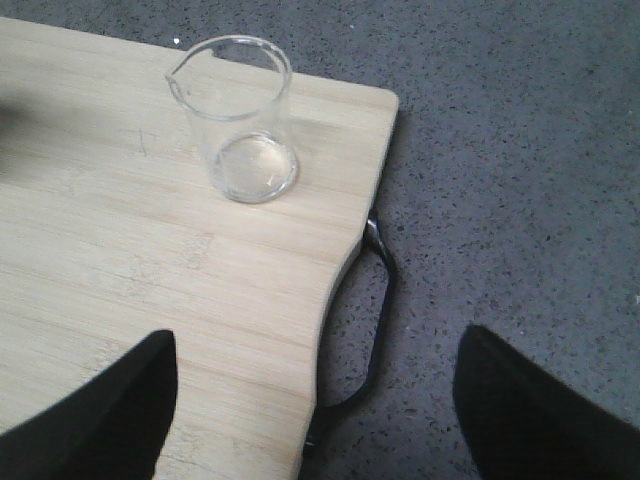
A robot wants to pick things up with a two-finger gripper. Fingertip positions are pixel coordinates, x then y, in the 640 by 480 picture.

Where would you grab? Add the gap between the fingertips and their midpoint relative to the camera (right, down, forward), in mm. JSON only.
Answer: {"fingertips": [[159, 141], [306, 91]], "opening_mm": 72, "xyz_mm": [-40, -52, 227]}

